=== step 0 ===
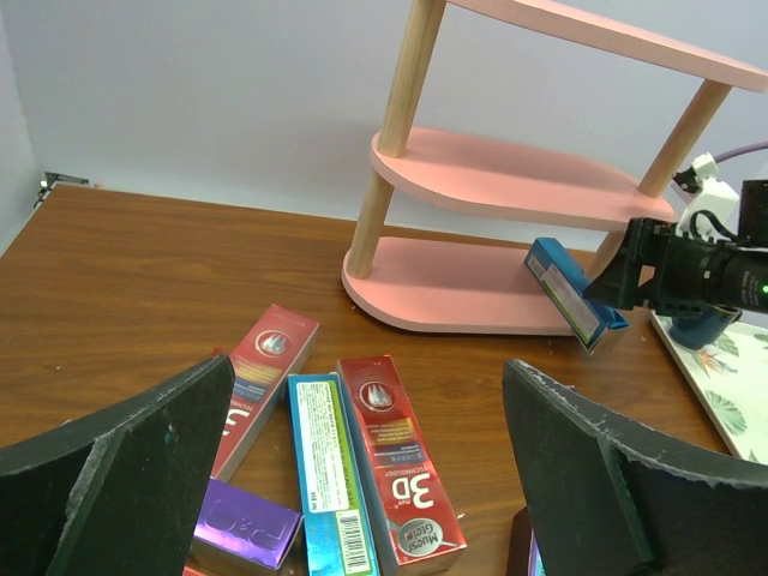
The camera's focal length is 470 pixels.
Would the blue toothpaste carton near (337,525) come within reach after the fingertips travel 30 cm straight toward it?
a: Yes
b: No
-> a
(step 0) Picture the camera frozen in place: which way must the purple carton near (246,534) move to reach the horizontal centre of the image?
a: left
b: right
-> b
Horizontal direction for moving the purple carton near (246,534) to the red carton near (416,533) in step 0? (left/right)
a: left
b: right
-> b
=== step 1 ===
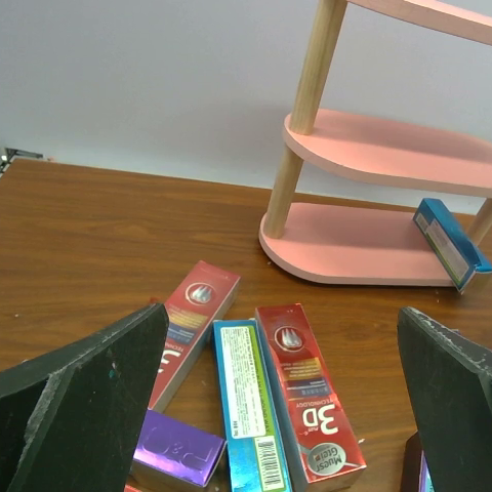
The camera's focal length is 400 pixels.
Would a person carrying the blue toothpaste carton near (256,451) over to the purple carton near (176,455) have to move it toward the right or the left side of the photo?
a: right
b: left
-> b
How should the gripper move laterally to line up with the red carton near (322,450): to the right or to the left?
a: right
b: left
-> a
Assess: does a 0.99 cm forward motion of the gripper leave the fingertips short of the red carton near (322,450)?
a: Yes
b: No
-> a
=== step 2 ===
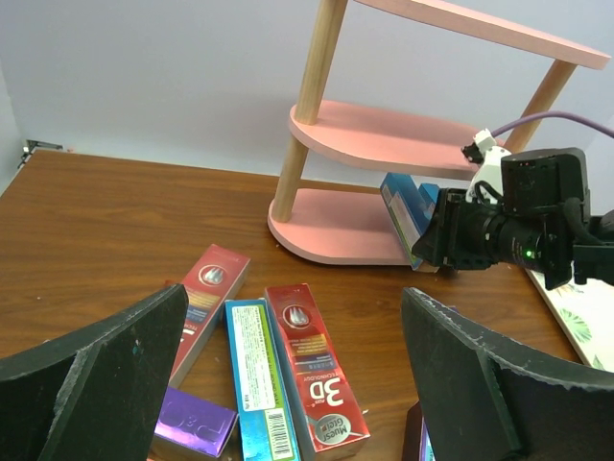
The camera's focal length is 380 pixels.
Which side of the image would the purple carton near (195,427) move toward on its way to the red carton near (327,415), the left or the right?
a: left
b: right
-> b
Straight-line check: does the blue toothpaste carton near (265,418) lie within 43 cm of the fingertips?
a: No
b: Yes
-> b
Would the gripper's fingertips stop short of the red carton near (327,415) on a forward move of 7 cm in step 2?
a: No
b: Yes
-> a
